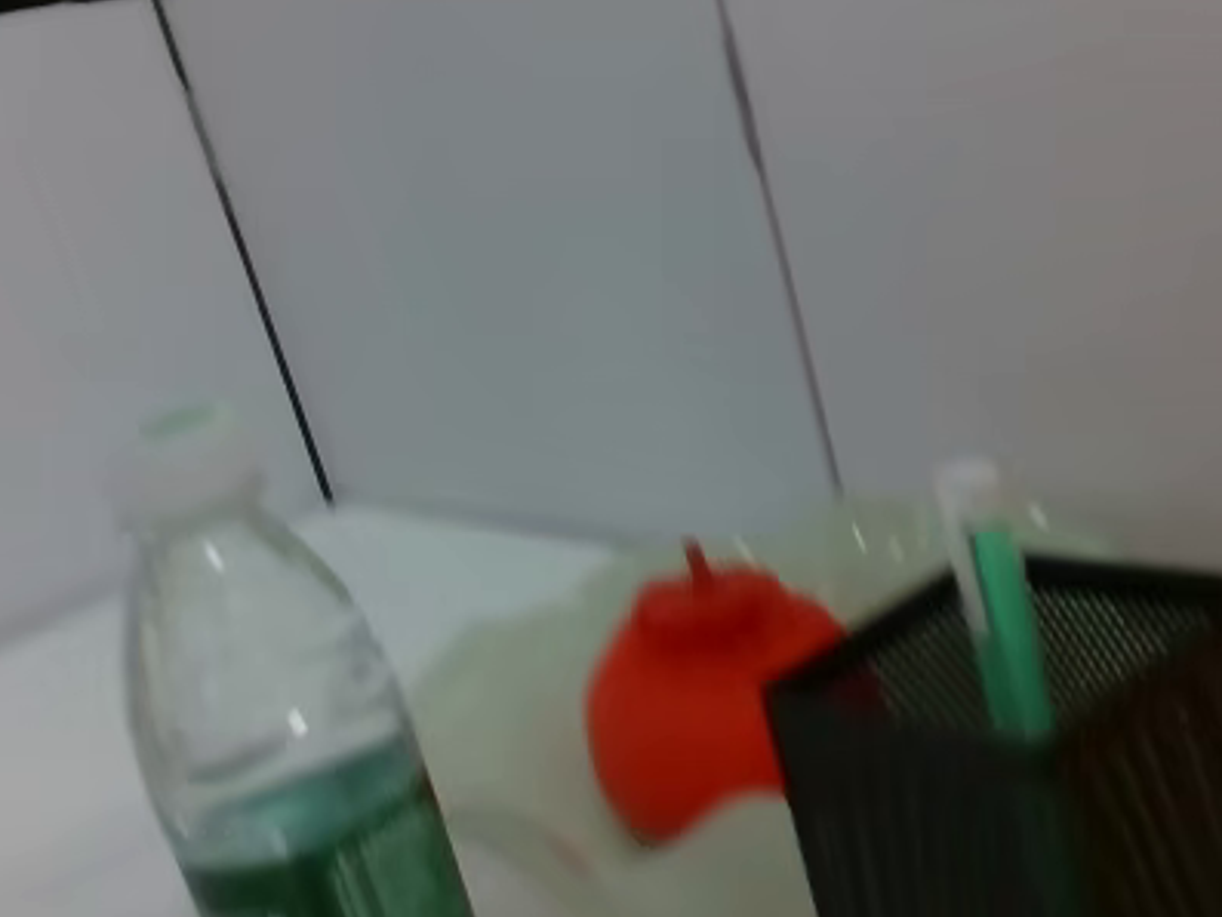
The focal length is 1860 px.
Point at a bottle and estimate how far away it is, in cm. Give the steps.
Pixel: (269, 715)
Edges: (160, 819), (411, 736)
Size in pixels = sqrt((411 - 160)**2 + (819 - 736)**2) = 264 px
Physical size ~ 5.7 cm
Distance from the camera = focal length * physical size / size in pixels = 1860 * 5.7 / 264 = 40.2 cm
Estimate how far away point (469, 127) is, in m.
0.770
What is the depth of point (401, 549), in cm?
88.8
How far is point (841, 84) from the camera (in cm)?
60.4
